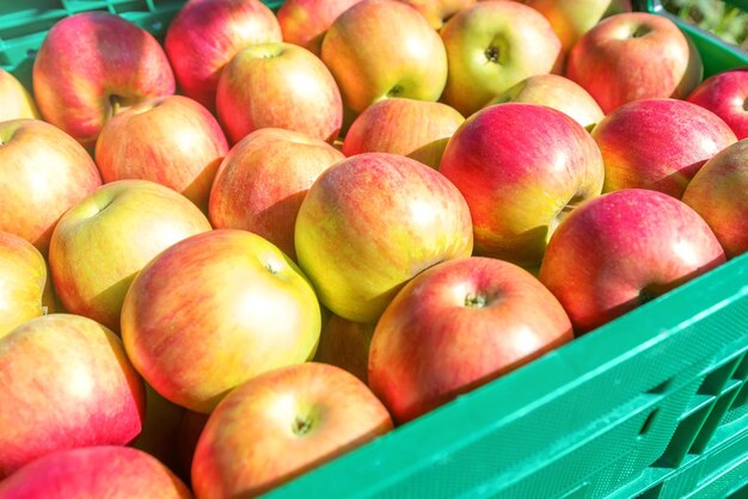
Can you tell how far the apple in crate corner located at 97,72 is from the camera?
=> 566 mm
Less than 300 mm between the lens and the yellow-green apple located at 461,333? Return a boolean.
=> false
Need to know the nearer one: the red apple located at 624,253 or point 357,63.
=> the red apple located at 624,253
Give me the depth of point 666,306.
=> 345 mm
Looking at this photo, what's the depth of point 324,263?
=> 429 mm
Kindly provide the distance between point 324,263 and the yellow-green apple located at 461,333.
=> 87 mm
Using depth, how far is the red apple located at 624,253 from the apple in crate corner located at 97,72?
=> 320 mm
